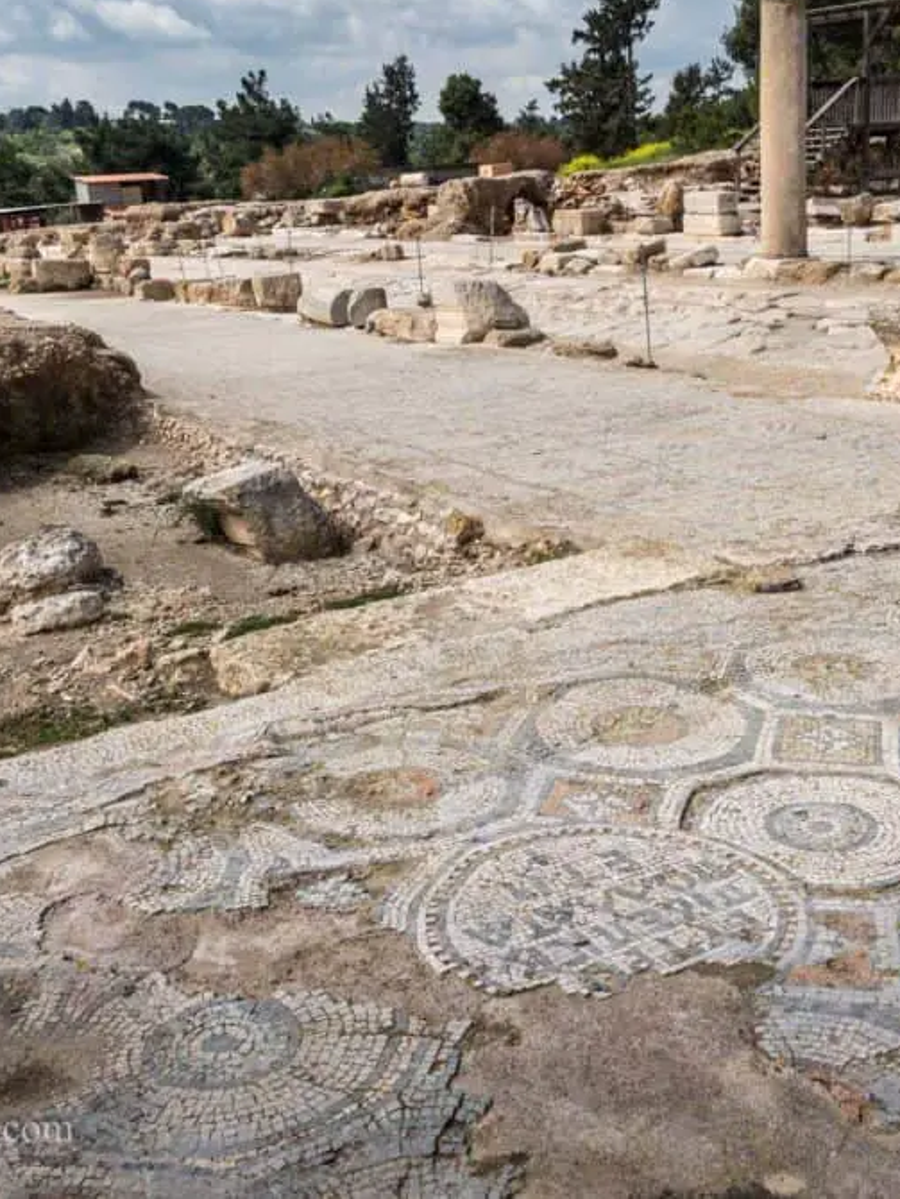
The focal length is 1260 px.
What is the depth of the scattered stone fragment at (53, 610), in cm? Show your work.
Edge pixels: (12, 622), (106, 602)
True size ≈ 38.5 cm
Apparent size = √((106 − 12)² + (622 − 602)²) = 96 px
Distance = focal length × true size ÷ apparent size = 1260 × 38.5 ÷ 96 = 505.3 cm
